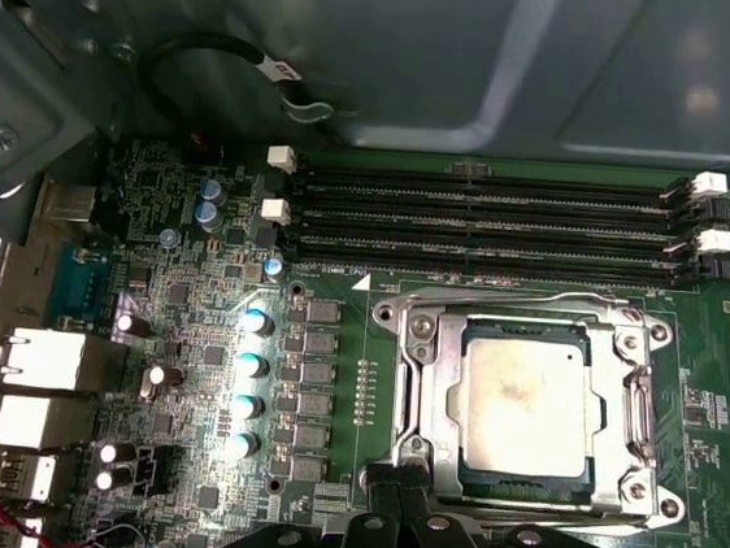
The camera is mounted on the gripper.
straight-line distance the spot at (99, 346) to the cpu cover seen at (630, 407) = 0.17 m.
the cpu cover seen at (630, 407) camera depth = 0.17 m.
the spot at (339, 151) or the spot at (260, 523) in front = The spot at (260, 523).
